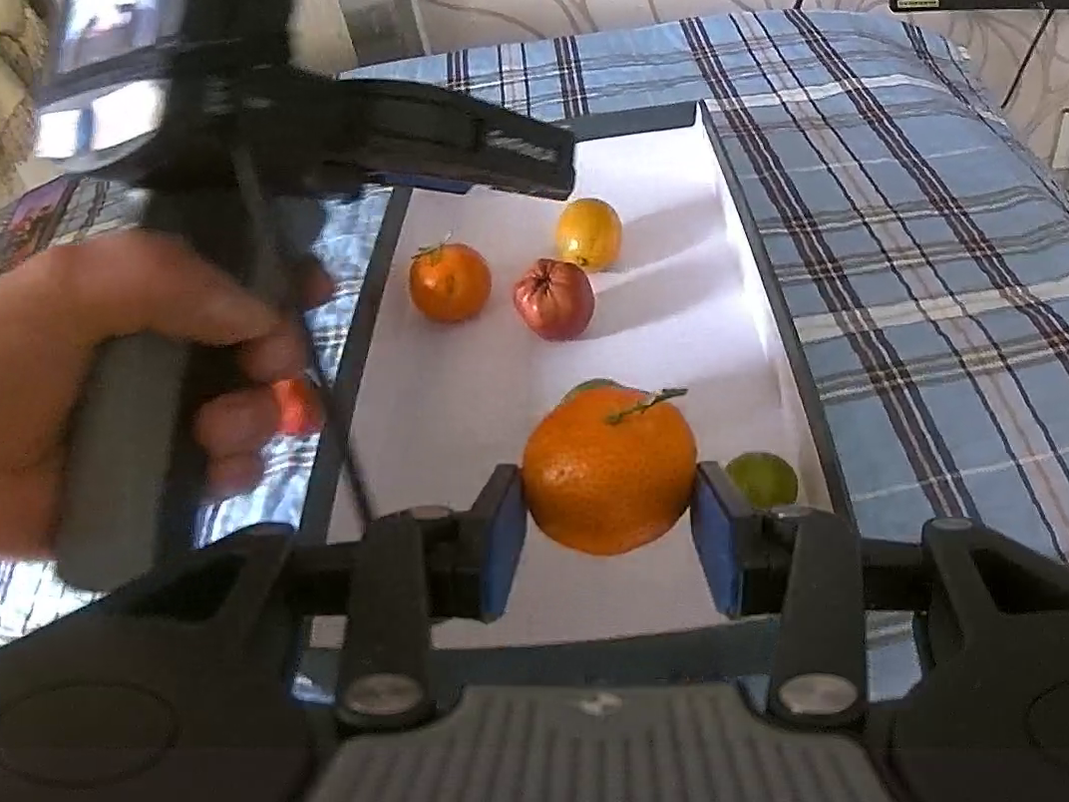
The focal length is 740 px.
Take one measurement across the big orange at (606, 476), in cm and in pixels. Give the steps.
Physical size ≈ 3.2 cm
Edge pixels: (592, 555), (624, 387)
Size in the image = √((624 − 592)² + (555 − 387)²) = 171 px
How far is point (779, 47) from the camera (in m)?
0.519
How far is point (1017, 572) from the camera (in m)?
0.073
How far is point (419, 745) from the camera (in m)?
0.049
